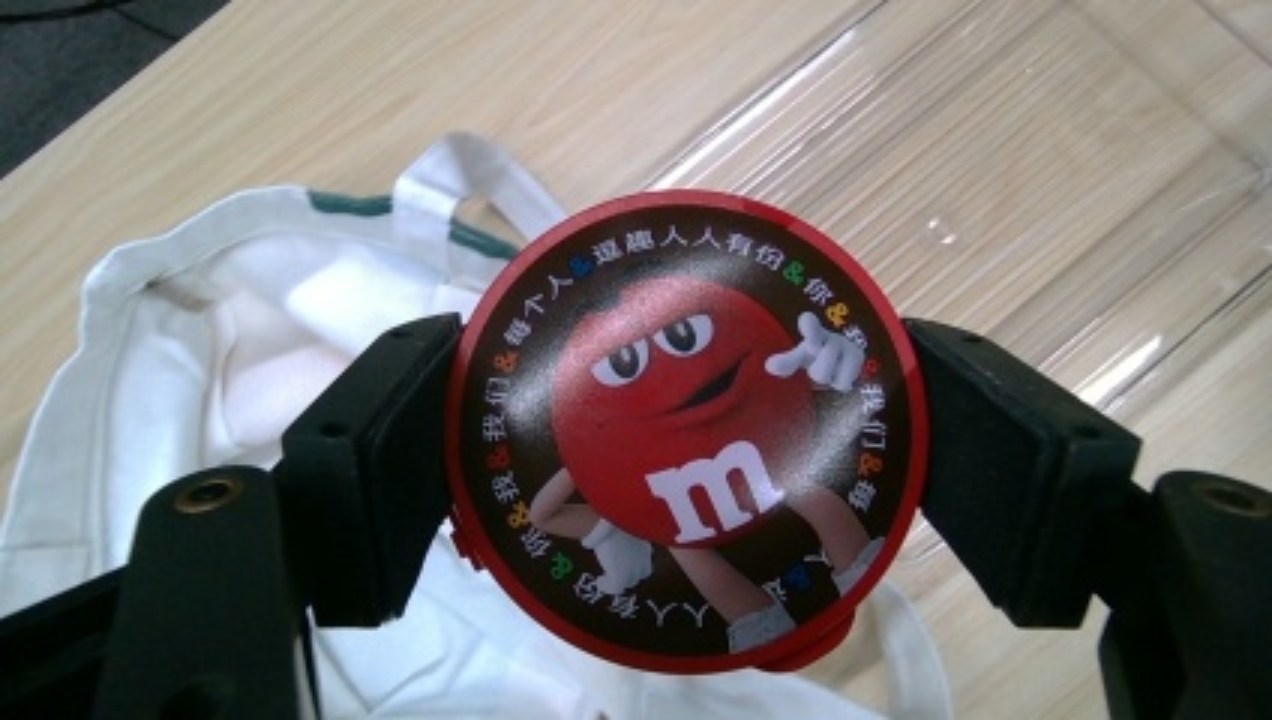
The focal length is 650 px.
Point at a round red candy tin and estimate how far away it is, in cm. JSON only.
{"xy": [685, 412], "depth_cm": 7.7}
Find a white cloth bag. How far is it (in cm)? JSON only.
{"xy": [235, 307], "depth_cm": 30.2}
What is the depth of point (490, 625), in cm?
28.7
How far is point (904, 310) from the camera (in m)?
0.30
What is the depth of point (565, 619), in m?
0.08
